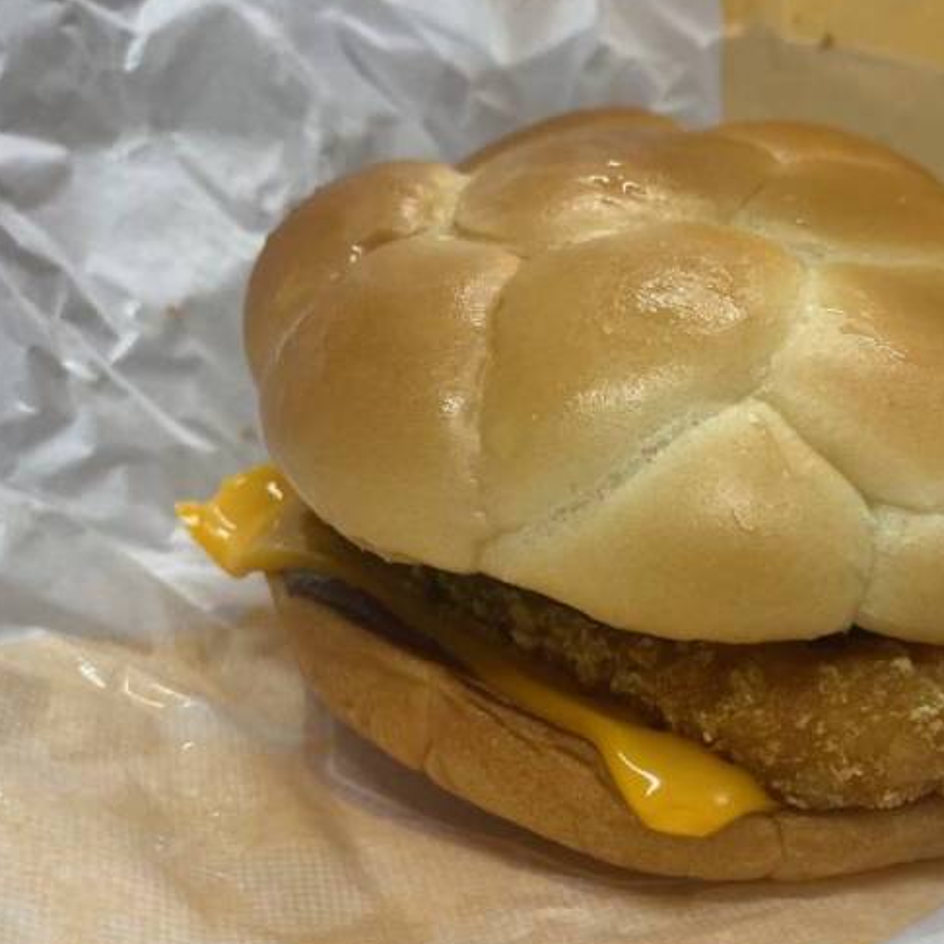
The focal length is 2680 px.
### Report the depth value at the bottom bun near column 593, row 805. Reply in plain English.
In camera coordinates, the bottom bun near column 593, row 805 has a depth of 28.1 cm.

### In this picture, how far from the camera is the fried patty near column 890, row 684? Reply in plain English.
The distance between the lens and the fried patty near column 890, row 684 is 27.4 cm.

